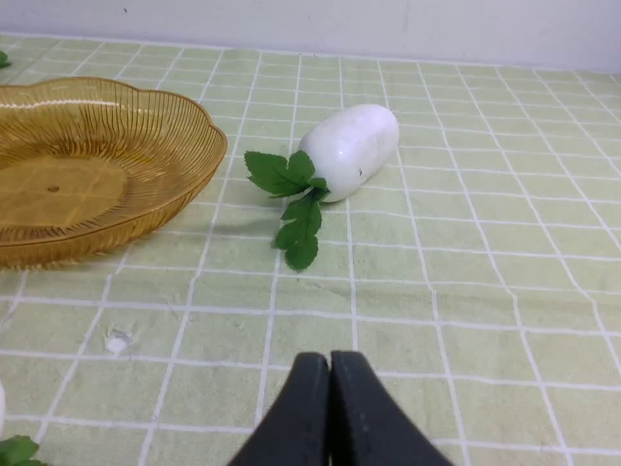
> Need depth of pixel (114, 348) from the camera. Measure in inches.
Roughly 12.1 inches
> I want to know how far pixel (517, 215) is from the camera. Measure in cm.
Roughly 44.2 centimetres
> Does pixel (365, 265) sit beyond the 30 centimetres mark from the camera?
Yes
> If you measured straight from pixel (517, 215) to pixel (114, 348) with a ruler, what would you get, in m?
Roughly 0.300 metres
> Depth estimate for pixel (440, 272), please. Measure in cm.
Roughly 37.8 centimetres
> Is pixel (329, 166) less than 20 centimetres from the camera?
No
